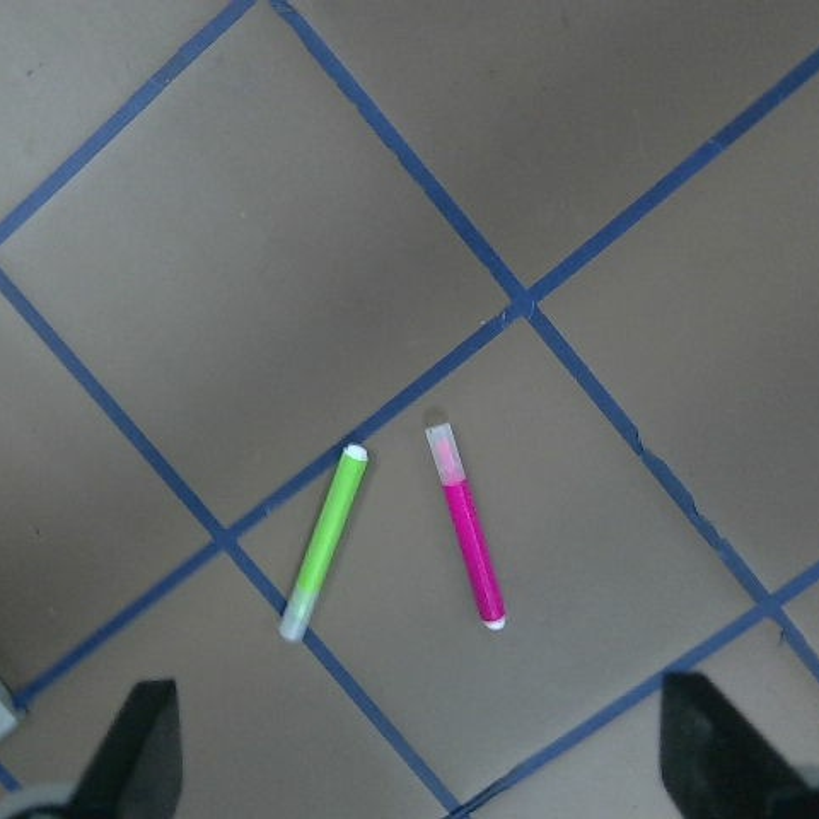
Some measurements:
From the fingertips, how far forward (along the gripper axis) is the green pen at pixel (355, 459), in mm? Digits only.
321
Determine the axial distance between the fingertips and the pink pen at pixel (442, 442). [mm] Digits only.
321
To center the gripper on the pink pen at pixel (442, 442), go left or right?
right
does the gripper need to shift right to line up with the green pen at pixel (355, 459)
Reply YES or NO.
NO.
